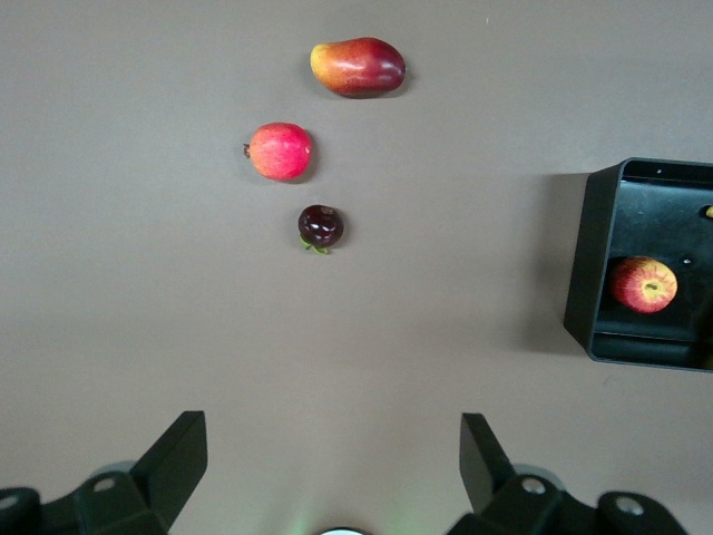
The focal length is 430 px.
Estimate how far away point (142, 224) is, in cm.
63.6
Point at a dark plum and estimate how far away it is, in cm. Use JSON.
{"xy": [321, 226], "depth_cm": 56.5}
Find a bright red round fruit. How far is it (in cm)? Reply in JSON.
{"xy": [280, 151], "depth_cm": 53.8}
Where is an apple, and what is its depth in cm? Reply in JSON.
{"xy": [643, 284], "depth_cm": 53.7}
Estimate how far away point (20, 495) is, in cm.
9.8
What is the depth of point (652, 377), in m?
0.623
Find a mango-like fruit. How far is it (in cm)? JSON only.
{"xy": [358, 67], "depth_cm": 52.8}
